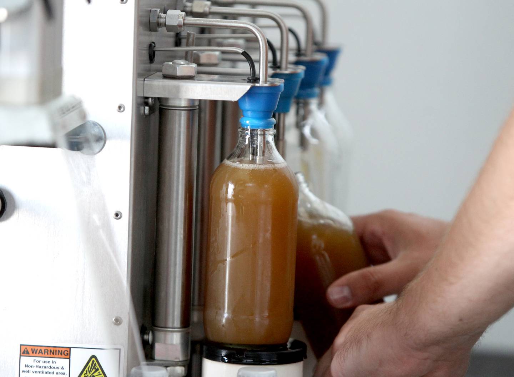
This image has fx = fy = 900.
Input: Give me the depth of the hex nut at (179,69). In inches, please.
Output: 32.2 inches
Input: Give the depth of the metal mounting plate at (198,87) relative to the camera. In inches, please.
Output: 31.7 inches
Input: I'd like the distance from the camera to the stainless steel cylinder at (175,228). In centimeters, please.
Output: 83.8 centimeters
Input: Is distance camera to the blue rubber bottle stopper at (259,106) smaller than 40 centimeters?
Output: No
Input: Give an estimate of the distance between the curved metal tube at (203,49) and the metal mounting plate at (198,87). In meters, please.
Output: 0.042 meters
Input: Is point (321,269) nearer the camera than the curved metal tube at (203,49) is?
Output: No
